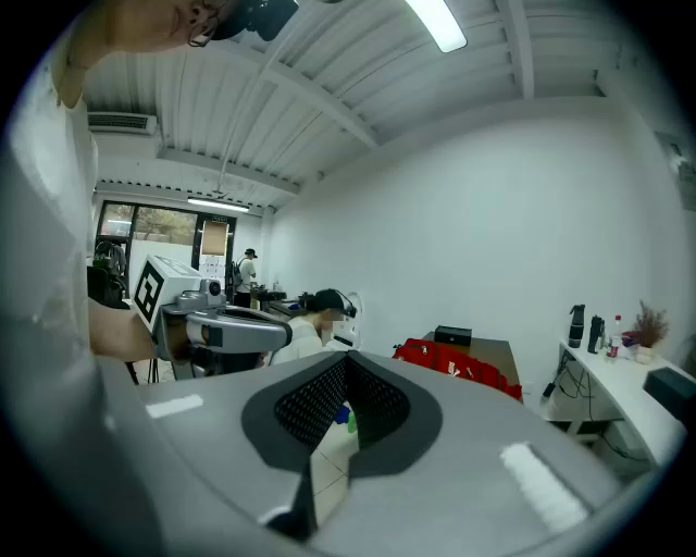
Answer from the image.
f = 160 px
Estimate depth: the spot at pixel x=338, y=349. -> It's 62.6 inches away.
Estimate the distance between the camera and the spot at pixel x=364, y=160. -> The depth is 69.1 inches.
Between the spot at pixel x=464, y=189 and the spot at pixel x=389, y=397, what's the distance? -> My estimate is 58.6 inches.
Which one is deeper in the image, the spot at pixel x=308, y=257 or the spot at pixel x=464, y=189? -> Probably the spot at pixel x=308, y=257.
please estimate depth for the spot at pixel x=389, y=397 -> The spot at pixel x=389, y=397 sits about 2.4 inches away.
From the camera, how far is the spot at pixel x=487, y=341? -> Estimated at 34.4 inches.
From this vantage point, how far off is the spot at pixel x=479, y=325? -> Close to 37.5 inches.
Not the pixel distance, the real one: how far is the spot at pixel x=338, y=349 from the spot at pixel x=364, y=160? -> ~85.7 inches
